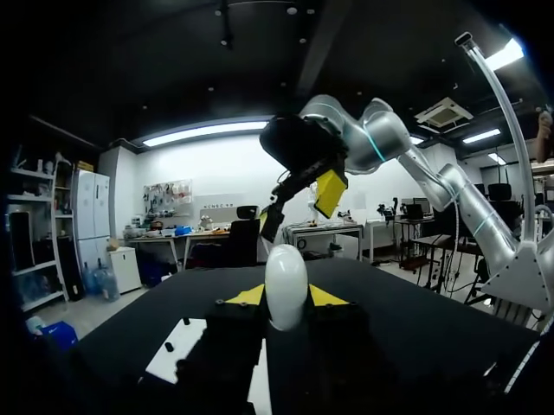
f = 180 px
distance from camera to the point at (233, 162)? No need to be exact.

119 inches

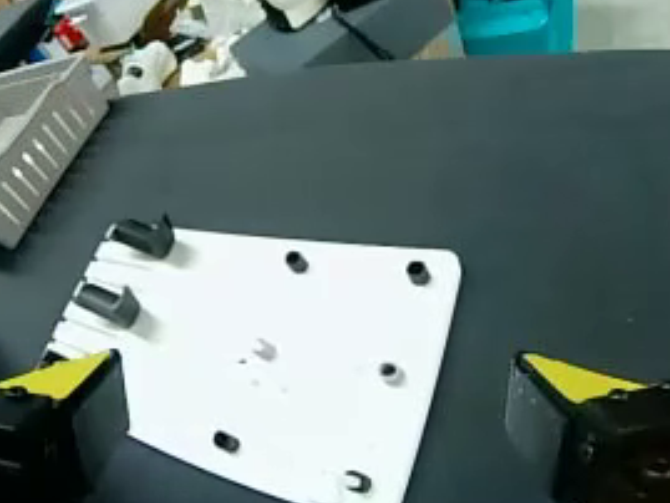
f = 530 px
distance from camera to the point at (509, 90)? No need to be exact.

14 inches

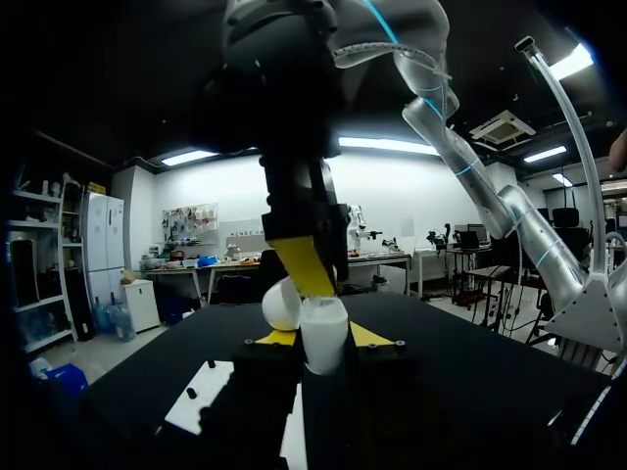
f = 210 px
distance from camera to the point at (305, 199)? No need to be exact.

4 inches

